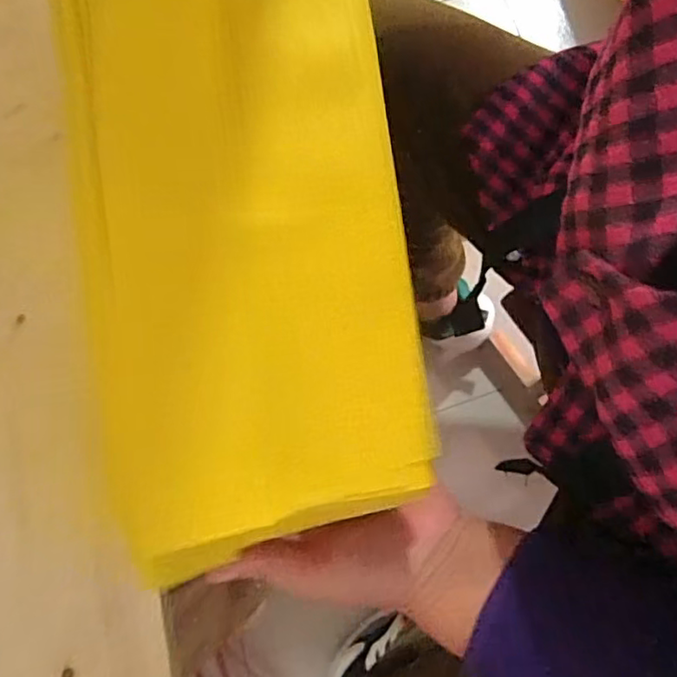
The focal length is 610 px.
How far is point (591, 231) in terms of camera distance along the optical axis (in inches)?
8.77

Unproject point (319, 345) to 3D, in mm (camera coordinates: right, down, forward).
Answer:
(-5, 0, 285)

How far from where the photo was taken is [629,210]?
0.671 feet

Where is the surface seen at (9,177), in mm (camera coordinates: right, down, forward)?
(-233, -125, 482)

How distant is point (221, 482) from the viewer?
27.4 cm

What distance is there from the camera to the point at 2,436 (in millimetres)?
457

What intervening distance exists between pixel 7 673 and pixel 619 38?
48.1 cm

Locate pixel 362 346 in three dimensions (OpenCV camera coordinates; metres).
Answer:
(0.015, 0.001, 0.284)

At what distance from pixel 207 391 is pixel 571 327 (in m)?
0.16

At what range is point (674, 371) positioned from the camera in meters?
0.20

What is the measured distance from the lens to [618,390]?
0.740ft

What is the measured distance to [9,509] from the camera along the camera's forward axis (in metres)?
0.45

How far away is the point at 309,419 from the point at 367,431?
2.6cm

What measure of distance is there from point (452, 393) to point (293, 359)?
56.0 cm

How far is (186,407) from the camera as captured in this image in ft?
0.93

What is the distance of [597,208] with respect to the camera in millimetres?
219

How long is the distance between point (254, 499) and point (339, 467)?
3.6cm
